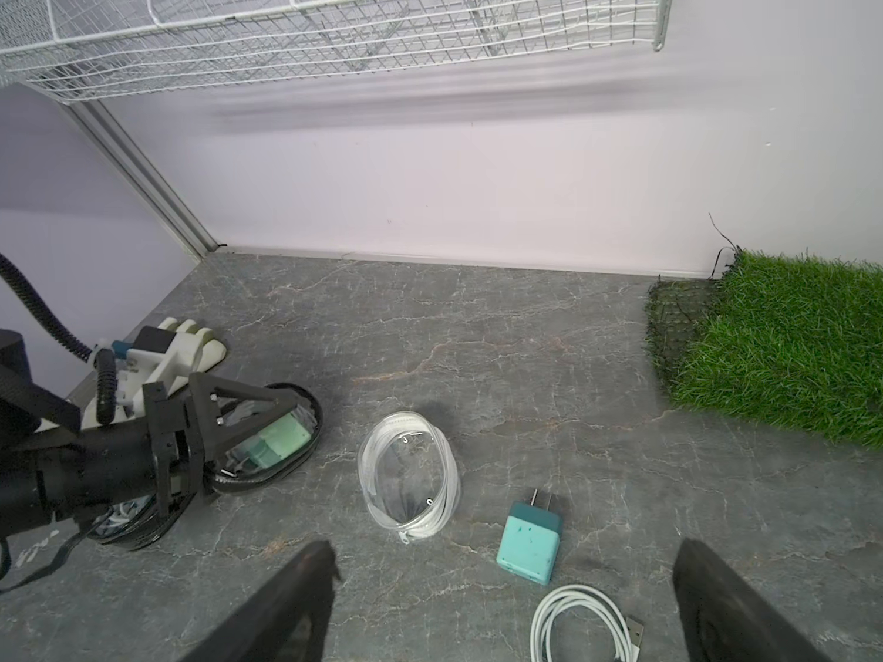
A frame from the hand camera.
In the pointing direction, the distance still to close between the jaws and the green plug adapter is 0.148 metres.
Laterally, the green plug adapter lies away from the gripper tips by 0.022 metres to the right.
